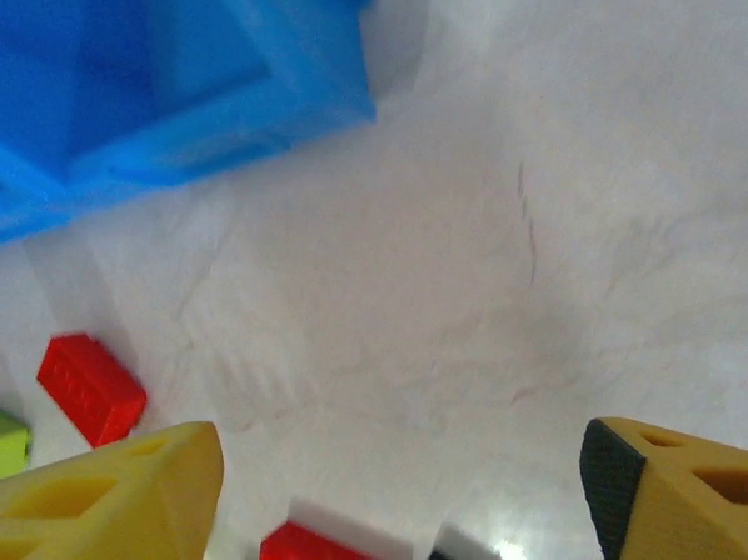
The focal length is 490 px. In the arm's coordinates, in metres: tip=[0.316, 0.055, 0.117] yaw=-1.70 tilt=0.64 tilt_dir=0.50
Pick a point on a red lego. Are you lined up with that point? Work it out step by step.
Red lego: at (90, 388)
Going straight down, the gripper lands at: (512, 362)
Gap right in the picture: about -0.225 m
Gap up in the picture: about -0.023 m
Picture right, in the arm's axes = (cos(yaw), sin(yaw)) = (cos(-1.70), sin(-1.70)) = (-0.129, -0.992)
Picture up, in the arm's axes = (-sin(yaw), cos(yaw)) = (0.992, -0.129)
Move = gap right * picture right + gap up * picture up = -0.225 * (-0.129, -0.992) + (-0.023) * (0.992, -0.129) = (0.006, 0.226) m
New position = tip + move = (0.316, 0.055) + (0.006, 0.226) = (0.322, 0.281) m
Distance to move = sqrt(0.006^2 + 0.226^2) = 0.226 m
Lined up (within 0.02 m)? 0.226 >= 0.02, so no
